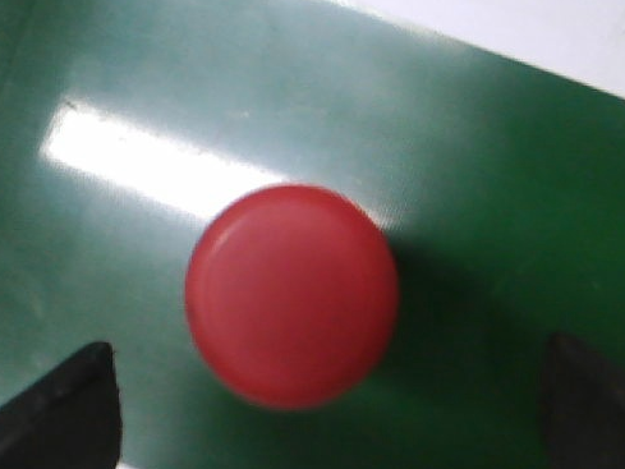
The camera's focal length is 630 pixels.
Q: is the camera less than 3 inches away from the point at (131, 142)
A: no
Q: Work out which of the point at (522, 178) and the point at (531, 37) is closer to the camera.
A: the point at (522, 178)
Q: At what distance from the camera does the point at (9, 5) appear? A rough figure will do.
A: 8 inches
